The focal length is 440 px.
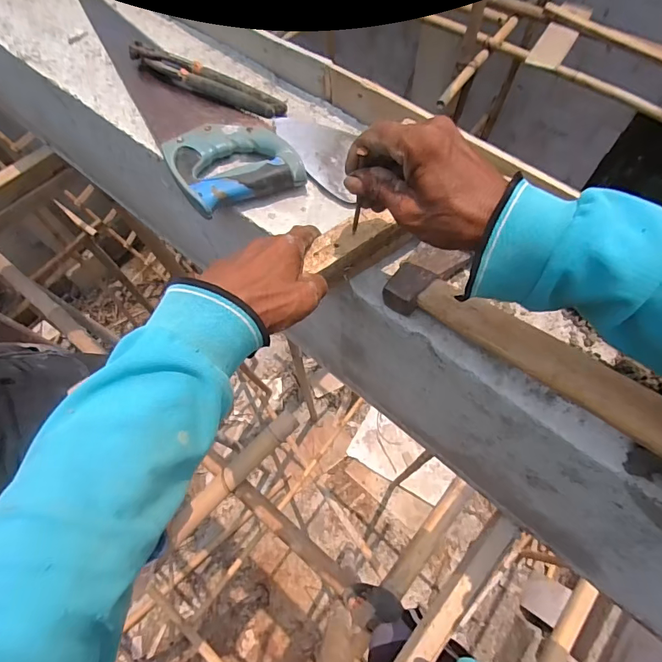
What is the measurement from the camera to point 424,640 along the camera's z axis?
0.61 metres

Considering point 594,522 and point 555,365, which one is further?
point 594,522

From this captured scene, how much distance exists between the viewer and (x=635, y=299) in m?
0.26

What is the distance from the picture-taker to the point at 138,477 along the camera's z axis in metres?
0.23

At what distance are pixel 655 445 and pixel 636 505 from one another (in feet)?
0.30

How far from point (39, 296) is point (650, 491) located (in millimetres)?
1940

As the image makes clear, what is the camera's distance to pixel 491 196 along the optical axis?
0.921ft

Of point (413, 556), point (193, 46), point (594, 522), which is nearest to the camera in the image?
point (594, 522)

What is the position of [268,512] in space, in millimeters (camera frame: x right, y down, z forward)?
(-198, 575, 1383)

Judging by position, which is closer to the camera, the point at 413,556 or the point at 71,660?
the point at 71,660

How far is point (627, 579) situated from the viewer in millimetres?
495

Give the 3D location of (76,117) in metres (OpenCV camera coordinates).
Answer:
(-0.375, -0.315, 0.643)

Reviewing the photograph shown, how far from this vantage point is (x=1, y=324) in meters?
1.18

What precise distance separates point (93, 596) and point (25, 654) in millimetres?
30

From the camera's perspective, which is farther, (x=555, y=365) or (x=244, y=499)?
(x=244, y=499)

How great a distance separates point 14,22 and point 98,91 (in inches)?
8.64

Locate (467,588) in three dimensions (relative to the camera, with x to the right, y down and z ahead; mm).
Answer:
(197, 371, 628)

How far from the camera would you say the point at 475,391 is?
0.41 m

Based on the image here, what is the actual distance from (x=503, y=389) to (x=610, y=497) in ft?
0.46

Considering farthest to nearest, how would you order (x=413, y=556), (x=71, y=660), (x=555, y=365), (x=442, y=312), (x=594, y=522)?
(x=413, y=556) → (x=594, y=522) → (x=442, y=312) → (x=555, y=365) → (x=71, y=660)

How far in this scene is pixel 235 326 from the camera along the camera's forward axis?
0.948 ft

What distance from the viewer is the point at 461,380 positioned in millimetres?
420

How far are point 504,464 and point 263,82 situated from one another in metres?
0.56
